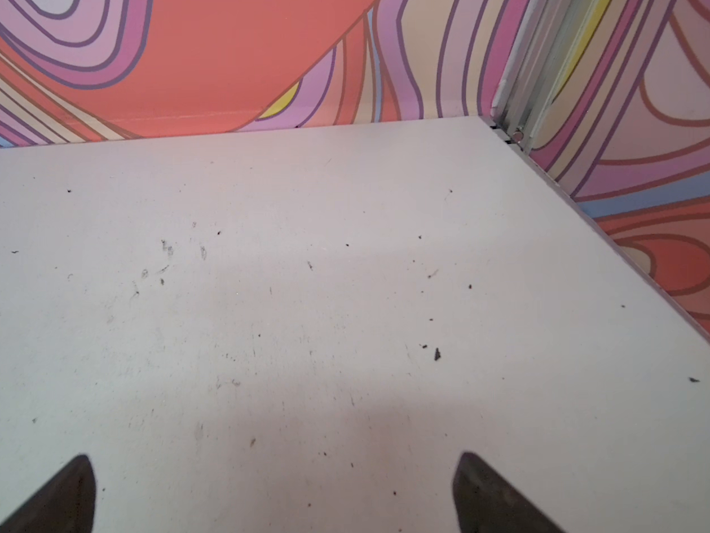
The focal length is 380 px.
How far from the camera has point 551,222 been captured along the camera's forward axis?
315 millimetres

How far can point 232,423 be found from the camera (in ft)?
0.575

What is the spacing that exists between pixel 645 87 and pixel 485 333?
0.251m

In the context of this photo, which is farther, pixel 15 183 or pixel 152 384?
pixel 15 183

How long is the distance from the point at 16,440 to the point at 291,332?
14.4 centimetres

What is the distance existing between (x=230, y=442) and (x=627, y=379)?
0.665 ft

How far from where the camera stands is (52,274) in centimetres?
21.4

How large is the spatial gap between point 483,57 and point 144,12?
1.109ft

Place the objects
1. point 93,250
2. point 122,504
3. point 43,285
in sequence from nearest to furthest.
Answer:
point 122,504
point 43,285
point 93,250

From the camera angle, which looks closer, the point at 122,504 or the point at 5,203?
the point at 122,504

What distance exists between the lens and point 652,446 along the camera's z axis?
207 millimetres

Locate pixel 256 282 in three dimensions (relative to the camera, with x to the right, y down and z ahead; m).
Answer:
(-0.065, 0.009, 0.236)

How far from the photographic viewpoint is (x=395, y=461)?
0.588 ft

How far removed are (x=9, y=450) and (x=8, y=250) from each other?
0.479 feet

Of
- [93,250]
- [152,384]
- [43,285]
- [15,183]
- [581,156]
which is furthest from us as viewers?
[581,156]

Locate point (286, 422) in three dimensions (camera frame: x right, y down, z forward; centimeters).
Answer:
(-3.5, 7.0, 18.1)

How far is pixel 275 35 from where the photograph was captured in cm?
35.2

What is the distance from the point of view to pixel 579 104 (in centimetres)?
40.9

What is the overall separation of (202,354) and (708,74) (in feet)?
1.227

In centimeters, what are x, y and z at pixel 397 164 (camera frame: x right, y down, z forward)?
(3.3, -8.4, 34.7)

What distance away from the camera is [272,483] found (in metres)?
0.163

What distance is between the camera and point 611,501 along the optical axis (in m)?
0.187

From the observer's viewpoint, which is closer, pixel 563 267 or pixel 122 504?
pixel 122 504
